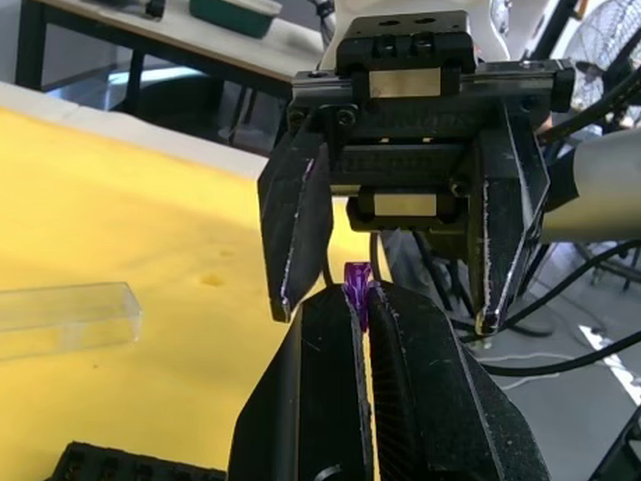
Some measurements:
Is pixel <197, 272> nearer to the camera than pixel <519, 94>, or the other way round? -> pixel <519, 94>
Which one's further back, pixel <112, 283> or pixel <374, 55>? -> pixel <112, 283>
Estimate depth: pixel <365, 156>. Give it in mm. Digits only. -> 166
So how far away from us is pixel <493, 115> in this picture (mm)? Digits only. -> 152
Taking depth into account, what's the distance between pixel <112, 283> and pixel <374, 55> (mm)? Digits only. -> 265
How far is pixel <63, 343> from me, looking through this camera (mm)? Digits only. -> 319
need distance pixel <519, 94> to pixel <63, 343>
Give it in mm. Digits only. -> 285
